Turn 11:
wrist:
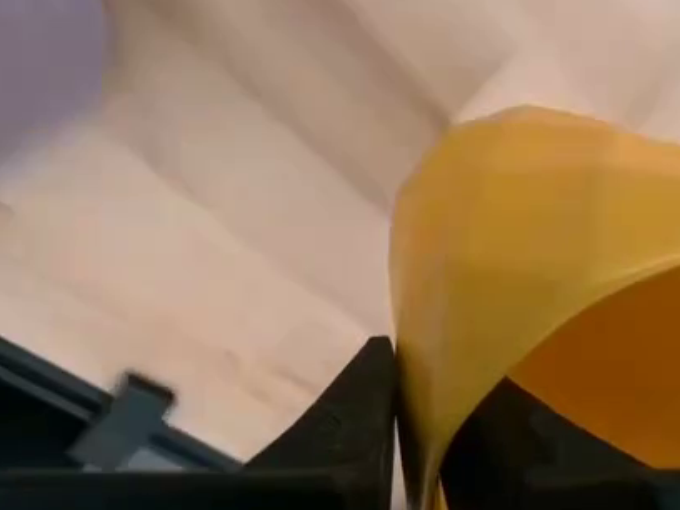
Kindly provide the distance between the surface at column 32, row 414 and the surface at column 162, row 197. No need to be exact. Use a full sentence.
In the real scene, the surface at column 32, row 414 and the surface at column 162, row 197 are separated by 13 cm, point to point.

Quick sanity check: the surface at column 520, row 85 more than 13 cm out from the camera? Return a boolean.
True

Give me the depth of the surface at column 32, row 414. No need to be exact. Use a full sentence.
The camera sees the surface at column 32, row 414 at a depth of 26 cm.

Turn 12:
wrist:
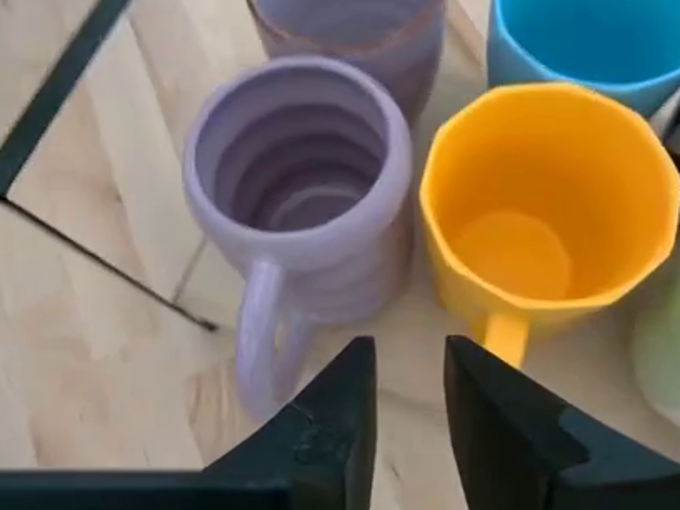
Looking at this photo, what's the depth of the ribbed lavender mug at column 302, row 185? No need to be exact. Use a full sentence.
The range from the camera to the ribbed lavender mug at column 302, row 185 is 26 cm.

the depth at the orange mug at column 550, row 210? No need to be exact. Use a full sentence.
The orange mug at column 550, row 210 is at a depth of 26 cm.

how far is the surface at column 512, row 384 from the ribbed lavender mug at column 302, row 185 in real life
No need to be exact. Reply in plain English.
Straight-line distance, the ribbed lavender mug at column 302, row 185 to the surface at column 512, row 384: 20 cm.

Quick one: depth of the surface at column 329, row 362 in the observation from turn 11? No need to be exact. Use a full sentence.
Measured from the camera, the surface at column 329, row 362 in the observation from turn 11 is 27 cm away.

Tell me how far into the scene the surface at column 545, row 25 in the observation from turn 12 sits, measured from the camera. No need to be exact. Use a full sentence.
From where the picture was taken, the surface at column 545, row 25 in the observation from turn 12 is about 27 cm away.

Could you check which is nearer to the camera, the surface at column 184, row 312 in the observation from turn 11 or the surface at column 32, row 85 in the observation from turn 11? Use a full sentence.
In the depth comparison of the surface at column 184, row 312 in the observation from turn 11 and the surface at column 32, row 85 in the observation from turn 11, the closer one is the surface at column 32, row 85 in the observation from turn 11.

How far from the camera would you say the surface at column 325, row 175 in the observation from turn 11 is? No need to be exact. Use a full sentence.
Relative to the camera, the surface at column 325, row 175 in the observation from turn 11 sits at a depth of 22 cm.

